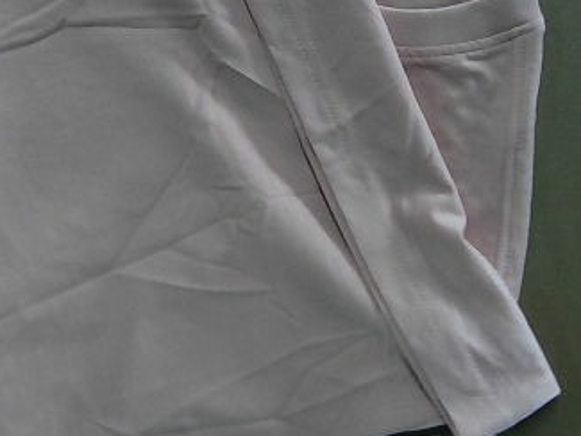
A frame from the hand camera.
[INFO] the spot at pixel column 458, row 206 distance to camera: 348 mm
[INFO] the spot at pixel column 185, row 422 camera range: 388 mm
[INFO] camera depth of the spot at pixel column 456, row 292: 352 mm
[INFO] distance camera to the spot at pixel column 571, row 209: 338 mm
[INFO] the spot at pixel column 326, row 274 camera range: 365 mm
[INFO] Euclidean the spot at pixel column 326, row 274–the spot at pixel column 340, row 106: 74 mm
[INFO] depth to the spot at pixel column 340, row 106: 356 mm
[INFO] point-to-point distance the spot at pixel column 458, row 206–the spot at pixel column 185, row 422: 158 mm
